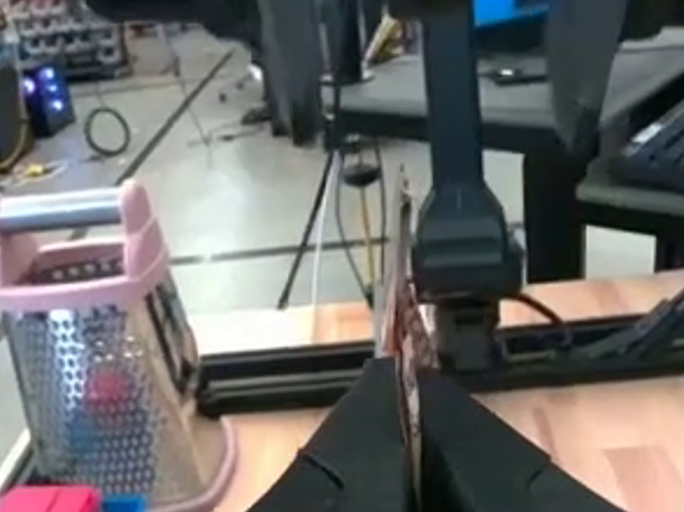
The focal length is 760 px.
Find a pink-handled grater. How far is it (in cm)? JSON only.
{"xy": [101, 340], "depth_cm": 51.6}
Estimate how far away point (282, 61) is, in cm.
13.4
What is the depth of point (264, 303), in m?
2.535
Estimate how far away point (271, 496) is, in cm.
6.8
